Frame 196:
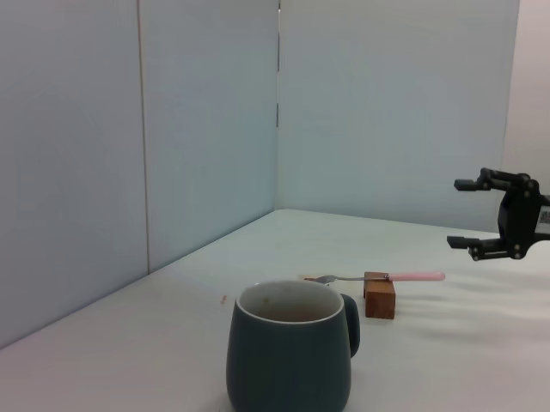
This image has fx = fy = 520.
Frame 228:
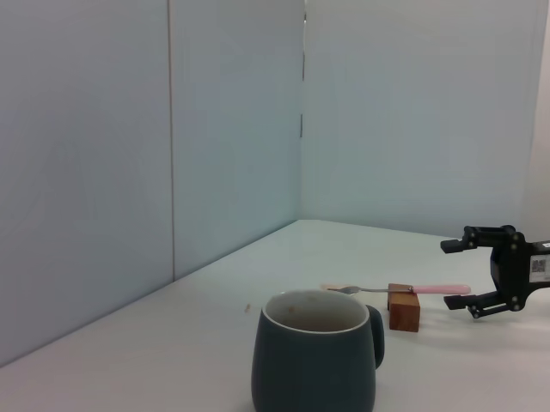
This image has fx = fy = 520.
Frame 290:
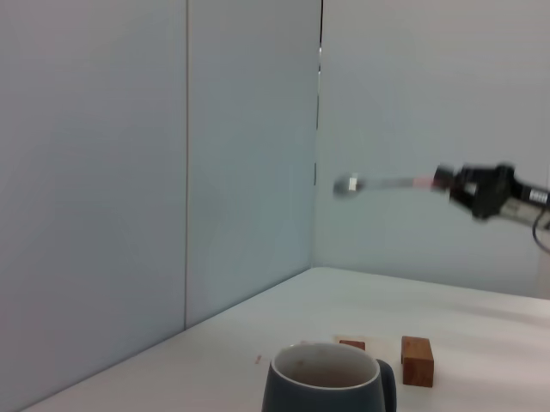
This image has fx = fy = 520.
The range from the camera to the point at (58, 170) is 496 mm.
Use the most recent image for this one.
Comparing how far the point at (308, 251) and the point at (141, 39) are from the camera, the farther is the point at (308, 251).
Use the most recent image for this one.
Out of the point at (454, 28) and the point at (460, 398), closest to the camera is the point at (460, 398).
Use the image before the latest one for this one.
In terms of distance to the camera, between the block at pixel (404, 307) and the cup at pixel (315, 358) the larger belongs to the block.
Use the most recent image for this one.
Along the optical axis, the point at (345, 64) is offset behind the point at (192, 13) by 337 mm.
